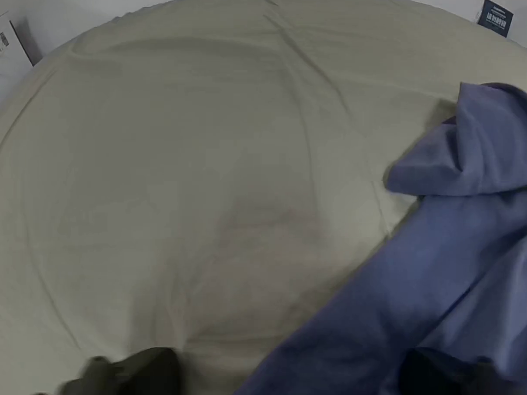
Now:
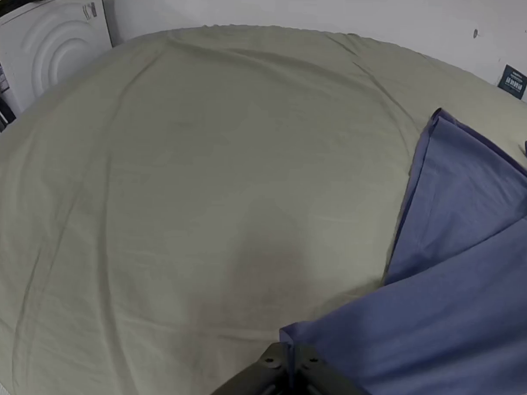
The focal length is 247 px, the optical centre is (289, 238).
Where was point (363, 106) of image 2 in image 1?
[246, 88]
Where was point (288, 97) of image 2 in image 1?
[126, 115]
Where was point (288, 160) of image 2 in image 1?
[84, 270]
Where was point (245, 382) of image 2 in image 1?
on the gripper
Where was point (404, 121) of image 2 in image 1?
[323, 99]
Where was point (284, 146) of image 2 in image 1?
[85, 234]
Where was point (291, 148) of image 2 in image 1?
[93, 238]
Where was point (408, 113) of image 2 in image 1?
[336, 79]
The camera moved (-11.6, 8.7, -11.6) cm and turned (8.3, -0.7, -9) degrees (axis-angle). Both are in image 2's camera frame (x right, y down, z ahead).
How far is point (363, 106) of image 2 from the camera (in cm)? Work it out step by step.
In image 1: (246, 88)
Lens distortion: too large to triangulate
Depth ≈ 29.8 cm
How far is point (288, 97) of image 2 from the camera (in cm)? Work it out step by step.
In image 1: (126, 115)
Lens distortion: too large to triangulate
Depth ≈ 29.2 cm
